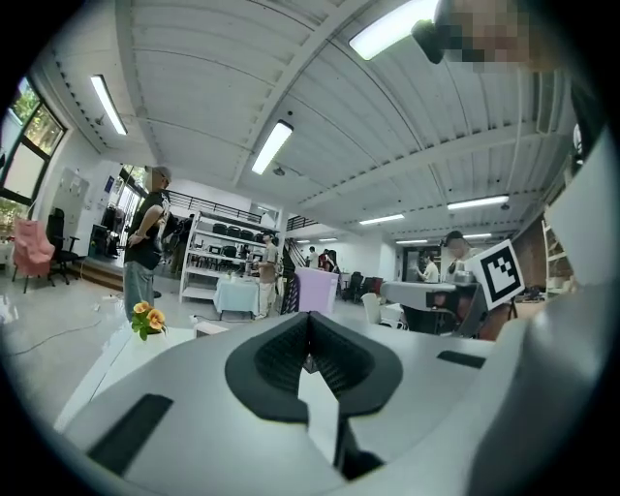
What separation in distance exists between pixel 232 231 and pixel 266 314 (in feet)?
6.027

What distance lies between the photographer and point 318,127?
1.654 m

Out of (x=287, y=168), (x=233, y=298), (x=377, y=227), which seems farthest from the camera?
(x=377, y=227)

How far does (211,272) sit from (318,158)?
9.646 ft

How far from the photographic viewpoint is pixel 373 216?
423.7 cm

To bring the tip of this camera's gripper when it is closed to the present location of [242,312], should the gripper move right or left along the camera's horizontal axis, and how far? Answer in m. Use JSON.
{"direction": "left", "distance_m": 1.252}

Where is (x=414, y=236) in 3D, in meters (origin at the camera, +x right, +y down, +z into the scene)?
(3.869, -0.196, 4.601)

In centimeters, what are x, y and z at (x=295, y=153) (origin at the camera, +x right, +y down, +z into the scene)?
(-19.0, -148.9, 222.3)

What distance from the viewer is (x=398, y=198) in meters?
2.979

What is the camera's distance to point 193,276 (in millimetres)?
3296

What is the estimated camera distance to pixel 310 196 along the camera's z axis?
3687mm

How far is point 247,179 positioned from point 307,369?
367.8 cm

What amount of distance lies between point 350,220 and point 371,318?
3.922 m

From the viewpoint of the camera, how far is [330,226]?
191.41 inches

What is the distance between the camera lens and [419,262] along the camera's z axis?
471.0 centimetres

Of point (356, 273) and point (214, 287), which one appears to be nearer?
point (214, 287)

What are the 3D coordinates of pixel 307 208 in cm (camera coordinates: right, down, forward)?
(0.7, -102.3, 437.1)

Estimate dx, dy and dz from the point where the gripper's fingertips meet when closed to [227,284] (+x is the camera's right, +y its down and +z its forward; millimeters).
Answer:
(-1254, 603, 1950)

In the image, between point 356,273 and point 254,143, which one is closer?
point 254,143

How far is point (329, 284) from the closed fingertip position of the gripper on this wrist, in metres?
0.335

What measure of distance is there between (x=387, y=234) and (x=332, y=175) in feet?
11.332

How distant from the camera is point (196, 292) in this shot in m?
2.519

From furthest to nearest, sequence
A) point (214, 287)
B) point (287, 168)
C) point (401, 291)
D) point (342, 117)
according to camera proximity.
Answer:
point (214, 287)
point (287, 168)
point (342, 117)
point (401, 291)

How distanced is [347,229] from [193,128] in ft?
16.102

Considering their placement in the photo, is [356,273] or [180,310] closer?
[180,310]

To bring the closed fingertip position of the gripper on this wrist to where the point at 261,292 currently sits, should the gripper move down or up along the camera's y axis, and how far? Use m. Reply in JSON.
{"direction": "down", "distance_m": 0.808}

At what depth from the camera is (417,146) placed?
155.8 centimetres
